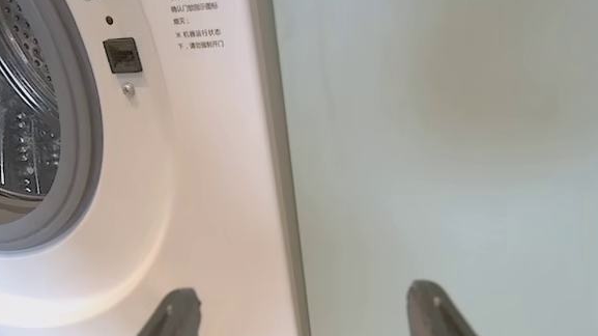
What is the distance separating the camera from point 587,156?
0.287 metres

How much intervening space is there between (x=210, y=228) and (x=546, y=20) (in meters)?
0.249

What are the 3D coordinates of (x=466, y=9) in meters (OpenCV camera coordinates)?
(0.085, -0.080, 0.268)

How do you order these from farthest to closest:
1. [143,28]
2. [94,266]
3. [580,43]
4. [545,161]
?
1. [94,266]
2. [143,28]
3. [545,161]
4. [580,43]

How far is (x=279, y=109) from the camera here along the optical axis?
0.325 m

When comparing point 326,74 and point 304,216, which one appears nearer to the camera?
point 326,74

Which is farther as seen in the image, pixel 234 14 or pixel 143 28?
pixel 143 28

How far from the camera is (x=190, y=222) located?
1.222ft

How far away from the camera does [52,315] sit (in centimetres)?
48.2

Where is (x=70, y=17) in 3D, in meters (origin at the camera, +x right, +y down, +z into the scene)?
(-0.146, -0.096, 0.340)

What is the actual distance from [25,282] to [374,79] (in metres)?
0.396

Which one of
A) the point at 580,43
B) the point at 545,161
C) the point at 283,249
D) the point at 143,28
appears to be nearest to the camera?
the point at 580,43

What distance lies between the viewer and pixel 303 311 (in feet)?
1.313

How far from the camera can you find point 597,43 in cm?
26.0

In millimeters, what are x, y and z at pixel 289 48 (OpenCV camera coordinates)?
(-5, -66, 297)

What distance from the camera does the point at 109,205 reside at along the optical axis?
0.409 m

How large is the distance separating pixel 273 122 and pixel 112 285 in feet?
0.778

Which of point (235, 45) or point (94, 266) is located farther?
point (94, 266)

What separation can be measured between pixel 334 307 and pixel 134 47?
0.230 m

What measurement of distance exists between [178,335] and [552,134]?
26.3cm

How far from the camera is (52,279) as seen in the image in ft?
1.547

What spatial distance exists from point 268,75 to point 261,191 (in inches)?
3.08

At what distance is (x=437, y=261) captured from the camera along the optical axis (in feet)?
1.117
